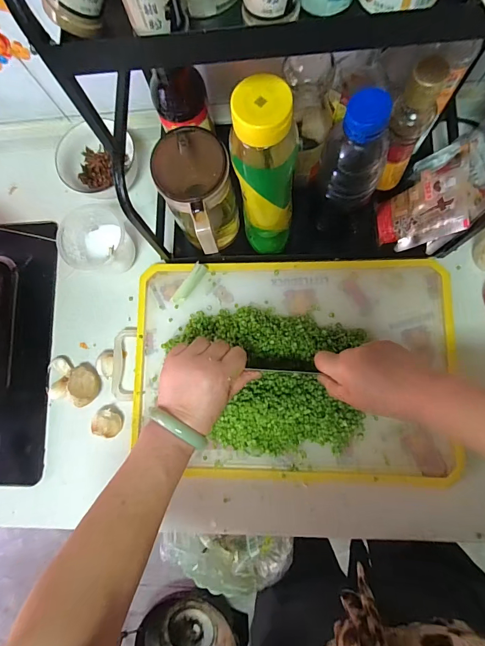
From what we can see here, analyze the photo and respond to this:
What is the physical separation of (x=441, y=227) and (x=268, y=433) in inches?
13.55

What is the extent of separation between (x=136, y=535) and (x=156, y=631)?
121.8cm

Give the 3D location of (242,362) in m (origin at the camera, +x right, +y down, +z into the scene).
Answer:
(0.000, 0.045, 0.405)

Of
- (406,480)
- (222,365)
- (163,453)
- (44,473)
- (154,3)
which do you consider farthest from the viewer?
(44,473)

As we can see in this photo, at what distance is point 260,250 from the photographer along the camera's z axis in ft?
1.67

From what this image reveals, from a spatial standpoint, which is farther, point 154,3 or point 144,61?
point 144,61

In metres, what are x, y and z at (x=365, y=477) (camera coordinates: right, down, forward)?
(0.158, 0.199, 0.457)

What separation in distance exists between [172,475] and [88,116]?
0.34 metres

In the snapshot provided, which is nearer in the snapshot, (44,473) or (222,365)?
(222,365)

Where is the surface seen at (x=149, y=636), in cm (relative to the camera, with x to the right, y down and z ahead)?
(-30.7, 103.5, 116.1)

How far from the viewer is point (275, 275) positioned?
0.51 m

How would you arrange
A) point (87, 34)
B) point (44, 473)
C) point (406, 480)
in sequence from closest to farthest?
point (87, 34) → point (406, 480) → point (44, 473)

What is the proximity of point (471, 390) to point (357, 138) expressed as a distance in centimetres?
26.0

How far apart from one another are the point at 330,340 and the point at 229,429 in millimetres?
176

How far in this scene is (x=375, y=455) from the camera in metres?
0.46

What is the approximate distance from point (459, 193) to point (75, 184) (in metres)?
0.53

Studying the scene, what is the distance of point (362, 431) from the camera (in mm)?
465

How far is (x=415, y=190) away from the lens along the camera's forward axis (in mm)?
478

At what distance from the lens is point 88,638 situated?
0.25 metres

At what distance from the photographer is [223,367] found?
1.283 ft

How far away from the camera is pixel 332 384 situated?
0.40 meters

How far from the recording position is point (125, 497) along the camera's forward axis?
32.1 cm

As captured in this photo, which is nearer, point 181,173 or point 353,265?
point 181,173
